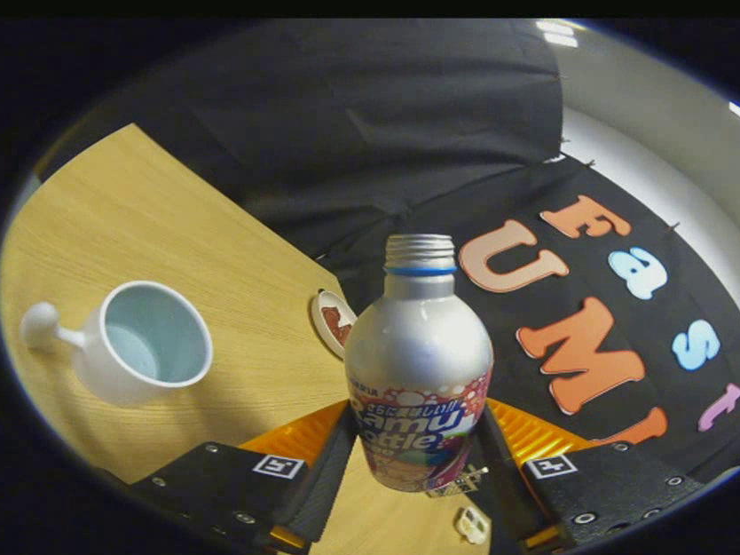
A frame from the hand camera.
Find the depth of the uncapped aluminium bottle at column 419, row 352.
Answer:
0.099 m
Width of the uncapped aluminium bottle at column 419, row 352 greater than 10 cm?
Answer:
No
